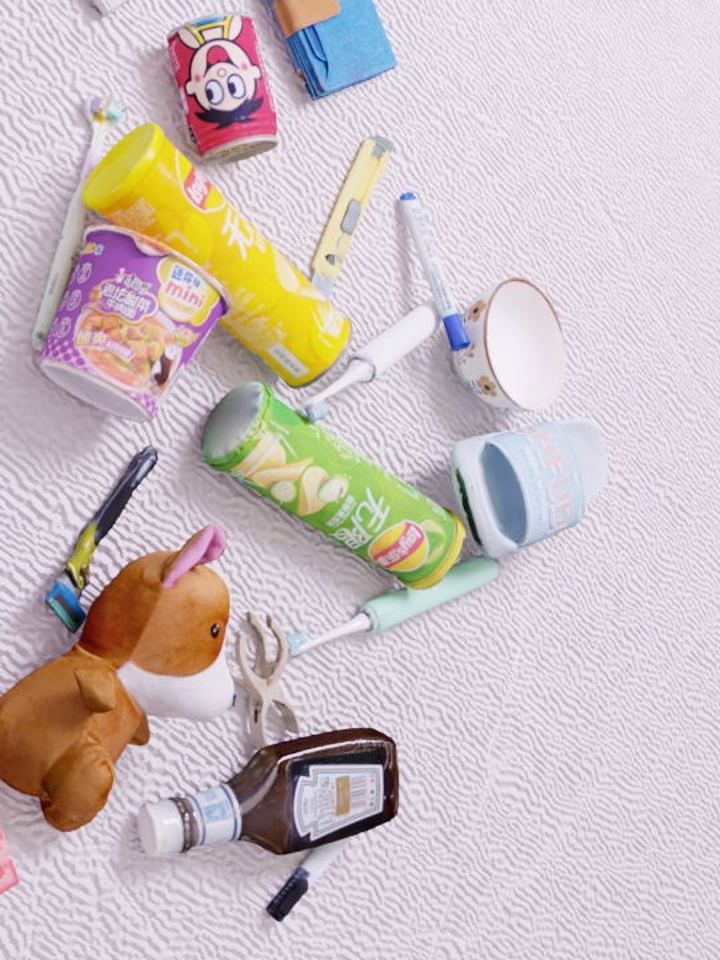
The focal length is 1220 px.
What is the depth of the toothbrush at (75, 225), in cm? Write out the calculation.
Edges: (99, 97), (37, 353)
True size across the view ≈ 18.2 cm
Apparent size = sqrt((99 - 37)^2 + (353 - 97)^2) = 263 px
Depth = focal length * true size / apparent size = 1220 * 18.2 / 263 = 84.4 cm
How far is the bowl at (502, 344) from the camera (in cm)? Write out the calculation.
Edges: (512, 278), (511, 410)
True size across the view ≈ 11.3 cm
Apparent size = sqrt((512 - 511)^2 + (410 - 278)^2) = 132 px
Depth = focal length * true size / apparent size = 1220 * 11.3 / 132 = 104.4 cm
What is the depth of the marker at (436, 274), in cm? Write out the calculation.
Edges: (403, 192), (462, 350)
True size across the view ≈ 14.0 cm
Apparent size = sqrt((462 - 403)^2 + (350 - 192)^2) = 169 px
Depth = focal length * true size / apparent size = 1220 * 14.0 / 169 = 101.1 cm
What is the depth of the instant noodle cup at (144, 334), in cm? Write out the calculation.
Edges: (165, 253), (88, 403)
True size across the view ≈ 11.3 cm
Apparent size = sqrt((165 - 88)^2 + (403 - 253)^2) = 169 px
Depth = focal length * true size / apparent size = 1220 * 11.3 / 169 = 81.6 cm
